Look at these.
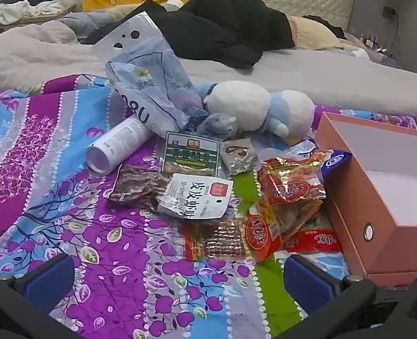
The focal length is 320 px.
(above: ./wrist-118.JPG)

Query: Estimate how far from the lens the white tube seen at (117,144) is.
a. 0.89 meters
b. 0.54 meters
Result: b
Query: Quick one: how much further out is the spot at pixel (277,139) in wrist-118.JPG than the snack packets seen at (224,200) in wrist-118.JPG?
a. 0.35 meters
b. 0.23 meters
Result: b
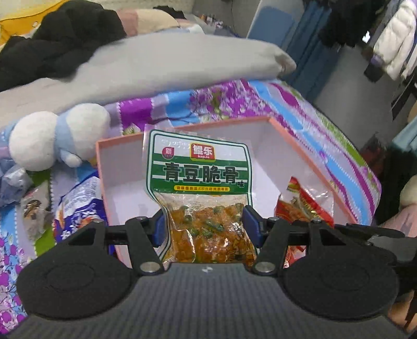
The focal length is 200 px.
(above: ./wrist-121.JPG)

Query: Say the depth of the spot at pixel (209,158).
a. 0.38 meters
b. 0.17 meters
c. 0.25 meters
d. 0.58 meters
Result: b
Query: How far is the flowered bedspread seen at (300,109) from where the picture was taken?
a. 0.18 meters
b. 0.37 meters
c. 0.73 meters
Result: c
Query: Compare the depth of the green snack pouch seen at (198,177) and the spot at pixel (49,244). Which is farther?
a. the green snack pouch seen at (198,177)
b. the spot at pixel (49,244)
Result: b
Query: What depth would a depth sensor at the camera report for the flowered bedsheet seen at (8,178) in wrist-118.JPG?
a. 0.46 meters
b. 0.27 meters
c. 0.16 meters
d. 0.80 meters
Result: a
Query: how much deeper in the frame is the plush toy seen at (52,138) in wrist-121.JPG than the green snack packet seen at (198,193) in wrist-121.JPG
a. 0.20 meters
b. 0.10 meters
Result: b
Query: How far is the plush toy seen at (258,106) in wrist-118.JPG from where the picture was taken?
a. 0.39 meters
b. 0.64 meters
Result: b
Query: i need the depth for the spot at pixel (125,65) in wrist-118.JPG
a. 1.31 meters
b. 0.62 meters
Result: b
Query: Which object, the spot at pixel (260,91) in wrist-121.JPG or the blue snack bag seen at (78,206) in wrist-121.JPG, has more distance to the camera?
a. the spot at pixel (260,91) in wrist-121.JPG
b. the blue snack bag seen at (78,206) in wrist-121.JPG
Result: a
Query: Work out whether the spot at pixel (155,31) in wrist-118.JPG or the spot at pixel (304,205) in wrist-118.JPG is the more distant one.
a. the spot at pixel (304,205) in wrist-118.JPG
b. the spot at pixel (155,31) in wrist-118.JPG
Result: b
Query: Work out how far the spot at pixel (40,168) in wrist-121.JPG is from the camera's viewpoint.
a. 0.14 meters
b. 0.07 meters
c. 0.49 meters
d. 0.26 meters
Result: d
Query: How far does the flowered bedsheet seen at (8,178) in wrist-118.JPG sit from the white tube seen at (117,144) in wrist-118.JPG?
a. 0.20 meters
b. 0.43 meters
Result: a
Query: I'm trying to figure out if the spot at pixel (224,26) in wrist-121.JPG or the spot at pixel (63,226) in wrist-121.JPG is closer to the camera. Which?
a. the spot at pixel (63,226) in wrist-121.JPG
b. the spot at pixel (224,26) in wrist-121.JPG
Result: a
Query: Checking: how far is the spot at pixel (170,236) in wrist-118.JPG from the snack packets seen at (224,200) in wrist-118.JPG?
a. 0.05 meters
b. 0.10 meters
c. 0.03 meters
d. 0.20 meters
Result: b
